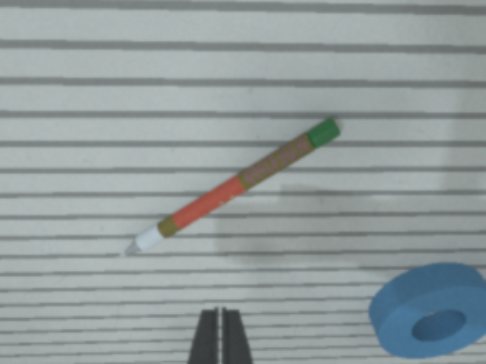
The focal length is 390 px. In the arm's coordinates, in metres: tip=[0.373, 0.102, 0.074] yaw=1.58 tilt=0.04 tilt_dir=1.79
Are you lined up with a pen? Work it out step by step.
Pen: pixel (237, 186)
Spot straight below the gripper: (213, 178)
Error right in the image ≈ 0.010 m
Error up in the image ≈ 0.001 m
Image right, in the arm's axes = (cos(yaw), sin(yaw)) = (cos(1.58), sin(1.58)) = (-0.009, 1.000)
Image up, in the arm's axes = (-sin(yaw), cos(yaw)) = (-1.000, -0.009)
Move = error right · image right + error up · image up = 0.010 · (-0.009, 1.000) + 0.001 · (-1.000, -0.009) = (-0.001, 0.010) m
Goal = tip + move = (0.373, 0.102) + (-0.001, 0.010) = (0.372, 0.112) m
Distance to move = √((-0.001)² + 0.010²) = 0.010 m
Lined up (within 0.02 m)? 0.010 < 0.02, so yes
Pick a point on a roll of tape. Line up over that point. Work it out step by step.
Roll of tape: pixel (427, 296)
Spot straight below the gripper: (213, 178)
Error right in the image ≈ 0.117 m
Error up in the image ≈ -0.069 m
Image right, in the arm's axes = (cos(yaw), sin(yaw)) = (cos(1.58), sin(1.58)) = (-0.009, 1.000)
Image up, in the arm's axes = (-sin(yaw), cos(yaw)) = (-1.000, -0.009)
Move = error right · image right + error up · image up = 0.117 · (-0.009, 1.000) + (-0.069) · (-1.000, -0.009) = (0.068, 0.118) m
Goal = tip + move = (0.373, 0.102) + (0.068, 0.118) = (0.441, 0.220) m
Distance to move = √(0.068² + 0.118²) = 0.136 m
Lined up to begin with (within 0.02 m)? 0.136 ≥ 0.02, so no
